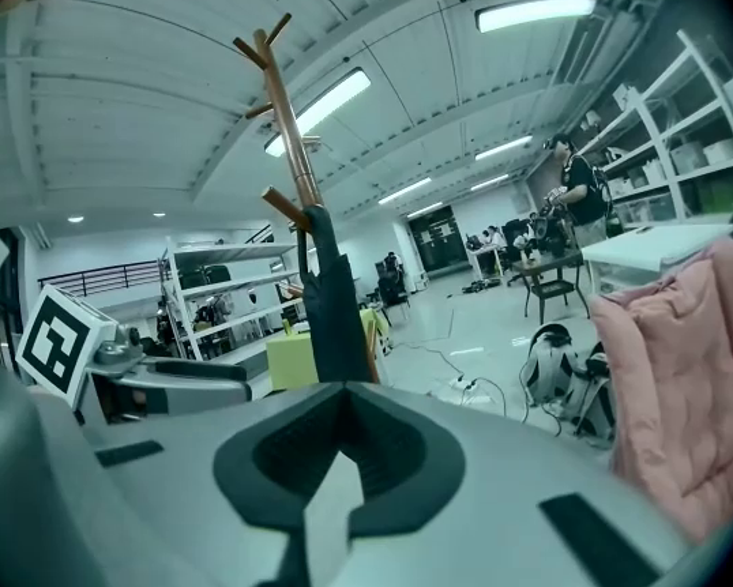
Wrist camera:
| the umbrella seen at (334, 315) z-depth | 0.2 metres |
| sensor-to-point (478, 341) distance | 2.1 metres |
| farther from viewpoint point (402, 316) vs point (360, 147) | point (402, 316) |
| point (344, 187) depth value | 3.7 metres |
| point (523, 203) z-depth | 4.1 metres |
